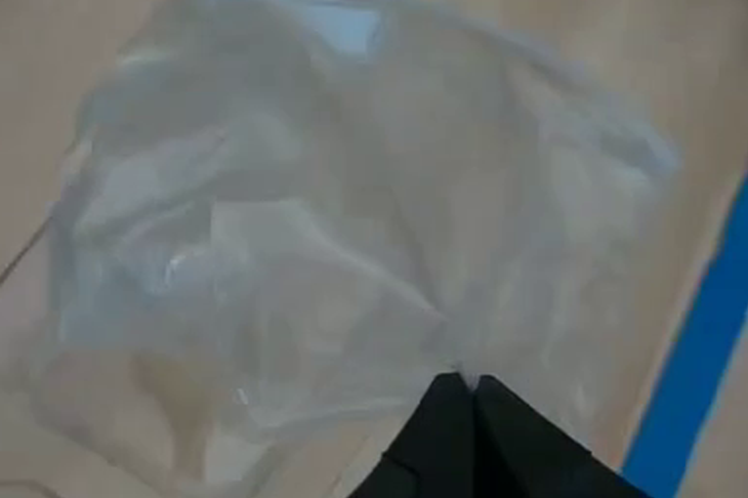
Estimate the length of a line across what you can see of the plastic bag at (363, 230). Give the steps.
Physical span ≈ 34.8 cm
Edges: (82, 116), (614, 333)
Apparent span = √((614 − 82)² + (333 − 116)²) = 575 px
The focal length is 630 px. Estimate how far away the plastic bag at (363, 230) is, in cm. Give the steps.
Depth = focal length × physical span ÷ apparent span = 630 × 34.8 ÷ 575 = 38.1 cm
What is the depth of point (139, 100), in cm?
34.1
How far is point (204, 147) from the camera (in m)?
0.35
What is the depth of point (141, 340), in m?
0.34
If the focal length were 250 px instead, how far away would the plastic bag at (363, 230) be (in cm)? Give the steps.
Depth = focal length × physical span ÷ apparent span = 250 × 34.8 ÷ 575 = 15.1 cm
